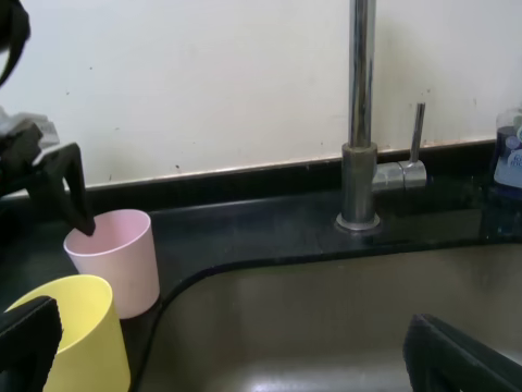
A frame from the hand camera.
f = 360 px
the yellow cup seen at (89, 364) vert. offset from the gripper axis, wrist cam: Down: 11.2 centimetres.
the yellow cup seen at (89, 364) lateral position vs fingertips: Left: 8.7 centimetres.
fingers to the pink cup seen at (111, 255) forward along the tool axis: 16.5 centimetres.
the yellow cup seen at (89, 364) observed depth: 21.3 centimetres.
the faucet distance along gripper axis: 28.6 centimetres.
side shift to align with the pink cup seen at (111, 255): Left: 10.3 centimetres.
